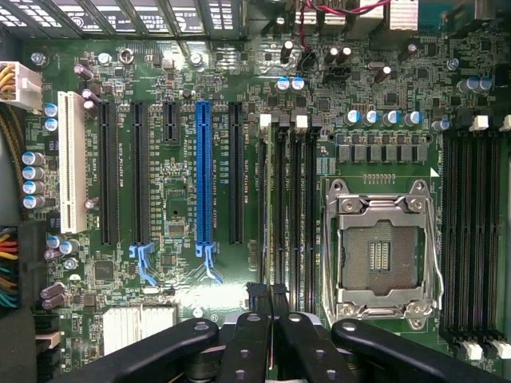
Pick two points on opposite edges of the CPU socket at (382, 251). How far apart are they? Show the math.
True span ≈ 8.4 cm
Opposite edges: (382, 194), (382, 317)
Span in the image = 317 - 194 = 123 px
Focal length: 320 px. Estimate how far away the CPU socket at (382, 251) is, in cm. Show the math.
Distance = focal length · true span / span in the image = 320 · 8.4 / 123 = 21.9 cm
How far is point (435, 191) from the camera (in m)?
0.214
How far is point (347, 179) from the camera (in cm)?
21.2
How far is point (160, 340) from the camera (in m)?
0.095
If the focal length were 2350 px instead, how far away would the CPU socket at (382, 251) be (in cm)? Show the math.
Distance = focal length · true span / span in the image = 2350 · 8.4 / 123 = 160.5 cm
